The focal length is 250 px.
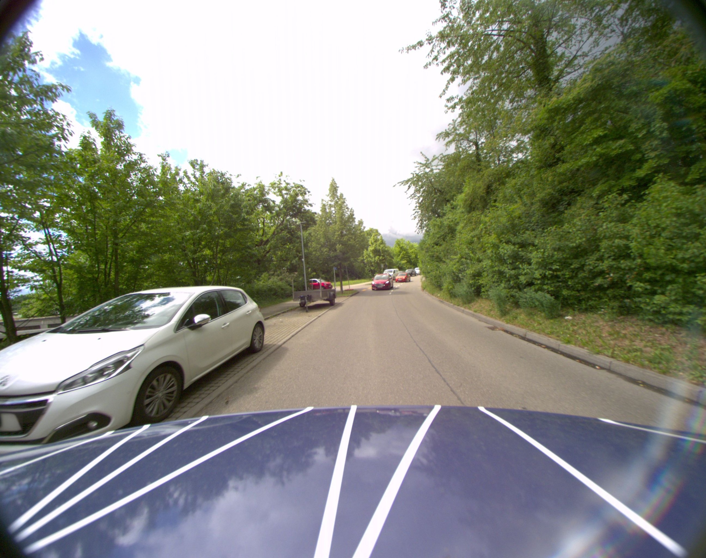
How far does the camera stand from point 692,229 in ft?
11.0

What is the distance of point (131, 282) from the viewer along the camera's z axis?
831 cm

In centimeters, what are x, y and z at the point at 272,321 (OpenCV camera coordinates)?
(-331, 160, 1003)

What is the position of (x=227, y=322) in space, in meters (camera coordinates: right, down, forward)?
(-2.21, 0.70, 4.31)

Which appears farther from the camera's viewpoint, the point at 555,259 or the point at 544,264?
the point at 544,264

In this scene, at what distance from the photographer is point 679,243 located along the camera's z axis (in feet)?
11.1

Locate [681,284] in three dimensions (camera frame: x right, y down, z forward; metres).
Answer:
(4.87, 0.03, 3.69)

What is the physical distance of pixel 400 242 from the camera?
7415 centimetres

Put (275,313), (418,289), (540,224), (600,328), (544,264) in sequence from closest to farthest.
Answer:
(600,328) < (544,264) < (540,224) < (275,313) < (418,289)

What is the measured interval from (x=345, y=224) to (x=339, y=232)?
1394mm

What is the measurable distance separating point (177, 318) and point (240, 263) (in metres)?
11.1

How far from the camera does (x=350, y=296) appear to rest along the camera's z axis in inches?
740

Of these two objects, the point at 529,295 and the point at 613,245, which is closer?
the point at 613,245

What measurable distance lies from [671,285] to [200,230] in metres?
14.2

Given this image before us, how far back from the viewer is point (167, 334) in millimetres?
3042

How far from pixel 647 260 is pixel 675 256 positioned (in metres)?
0.28

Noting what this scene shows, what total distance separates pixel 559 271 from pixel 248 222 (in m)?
11.2

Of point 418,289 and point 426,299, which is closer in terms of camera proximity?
point 426,299

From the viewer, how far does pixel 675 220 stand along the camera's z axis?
3.41 meters

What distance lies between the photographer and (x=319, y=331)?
26.0ft

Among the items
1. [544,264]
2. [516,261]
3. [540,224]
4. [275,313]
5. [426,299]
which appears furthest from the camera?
[426,299]

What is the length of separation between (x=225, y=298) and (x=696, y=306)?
722 centimetres

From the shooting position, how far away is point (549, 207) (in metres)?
7.09
